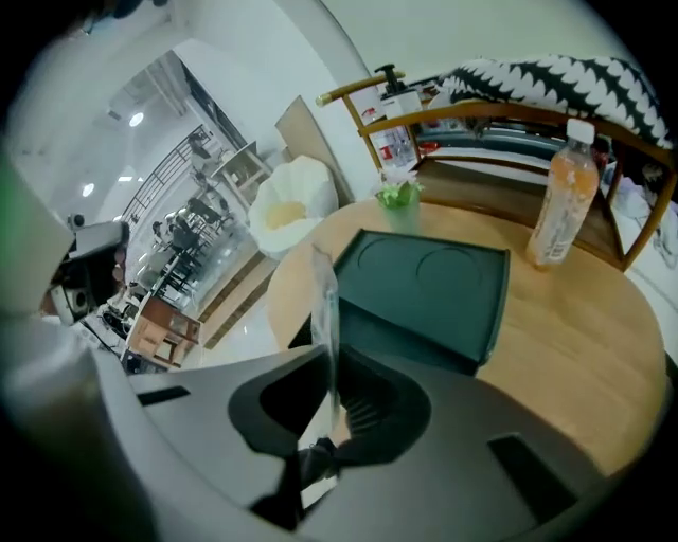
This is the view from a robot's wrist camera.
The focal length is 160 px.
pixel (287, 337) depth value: 13.3 in
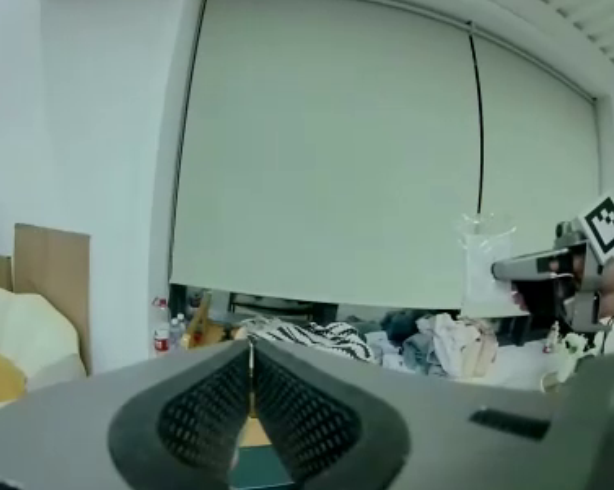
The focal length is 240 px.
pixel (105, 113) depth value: 33.1 in
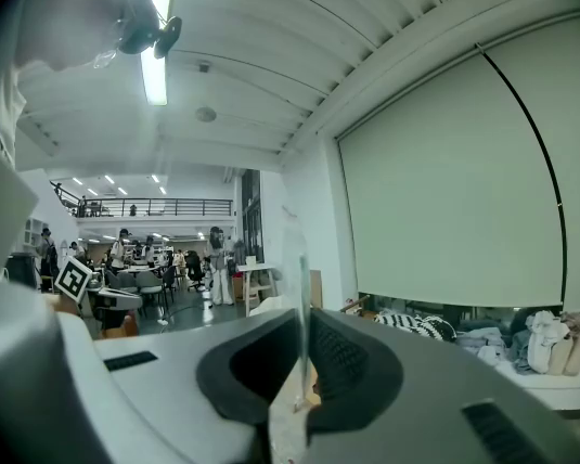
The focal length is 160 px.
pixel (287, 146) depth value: 92.6 in
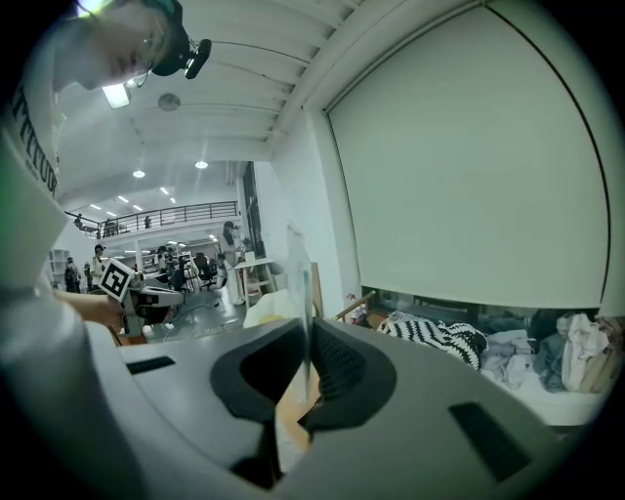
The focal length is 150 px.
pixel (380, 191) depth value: 40.0 in
